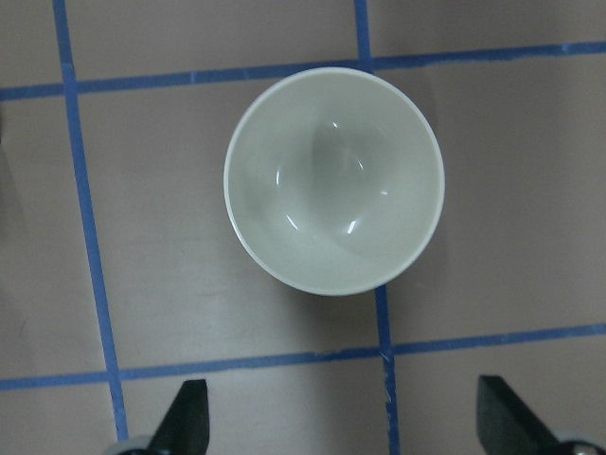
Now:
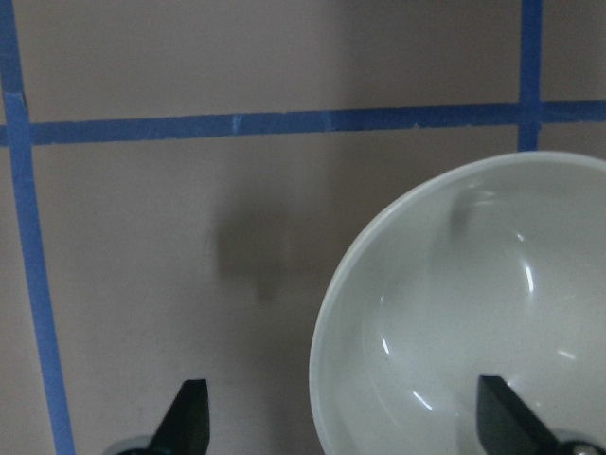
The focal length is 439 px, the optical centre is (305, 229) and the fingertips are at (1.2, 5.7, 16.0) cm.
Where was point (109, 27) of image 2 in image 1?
[119, 25]
